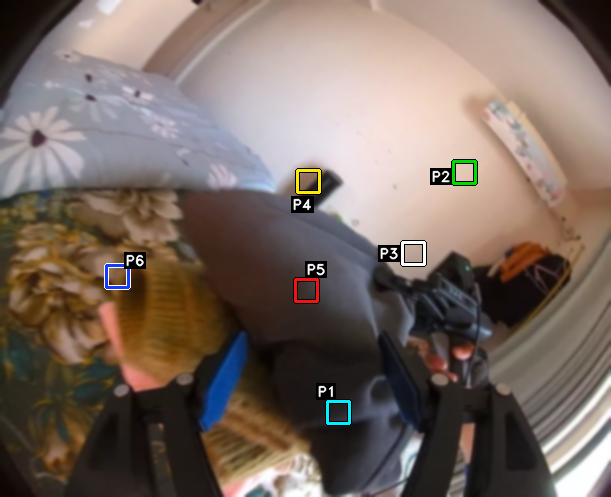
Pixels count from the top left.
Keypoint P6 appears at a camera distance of 0.22 meters.
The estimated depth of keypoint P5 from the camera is 0.12 meters.
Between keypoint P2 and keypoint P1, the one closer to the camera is keypoint P1.
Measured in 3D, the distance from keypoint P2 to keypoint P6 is 1.90 meters.
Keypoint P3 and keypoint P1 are 1.67 meters apart.
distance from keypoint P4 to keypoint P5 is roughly 1.71 meters
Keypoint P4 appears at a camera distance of 1.69 meters.
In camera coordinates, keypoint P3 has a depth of 1.58 meters.
